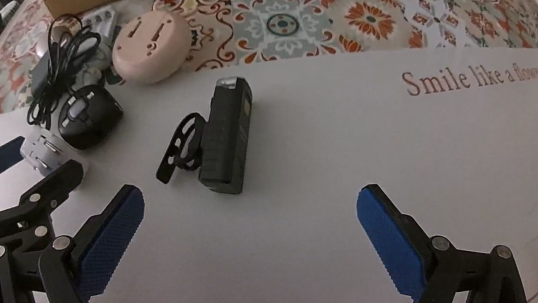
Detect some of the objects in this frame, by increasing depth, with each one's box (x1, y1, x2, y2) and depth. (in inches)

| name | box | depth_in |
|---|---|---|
| black computer mouse | [58, 85, 123, 150] | 6.6 |
| black coiled cable | [27, 14, 101, 129] | 7.3 |
| pink round case | [112, 11, 192, 84] | 7.4 |

